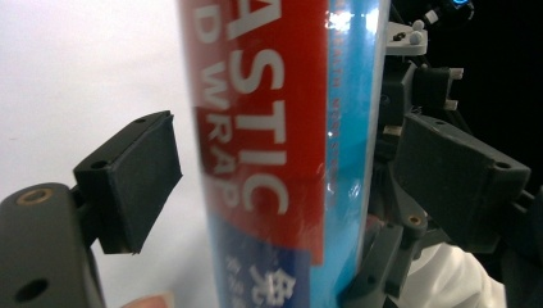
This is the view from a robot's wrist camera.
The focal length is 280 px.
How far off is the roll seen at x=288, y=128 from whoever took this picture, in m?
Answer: 0.071 metres.
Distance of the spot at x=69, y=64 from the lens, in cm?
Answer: 25.3 centimetres.
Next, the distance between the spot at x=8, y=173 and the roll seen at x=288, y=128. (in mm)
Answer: 203 millimetres.
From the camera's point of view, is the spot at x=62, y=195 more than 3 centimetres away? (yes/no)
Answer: Yes.
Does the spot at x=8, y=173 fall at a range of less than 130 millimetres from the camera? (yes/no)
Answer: No.
